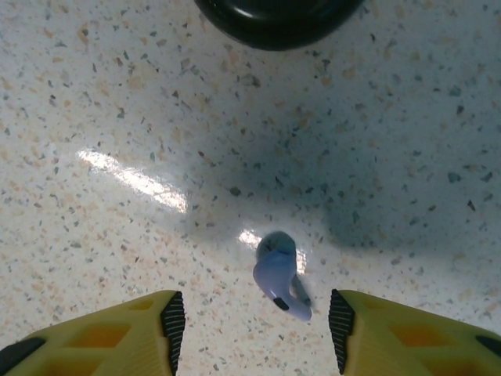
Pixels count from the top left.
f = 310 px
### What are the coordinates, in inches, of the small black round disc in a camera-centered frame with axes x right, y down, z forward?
(0.1, -1.6, 2.8)

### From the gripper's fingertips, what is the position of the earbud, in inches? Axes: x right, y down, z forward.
(0.2, -0.3, 0.4)

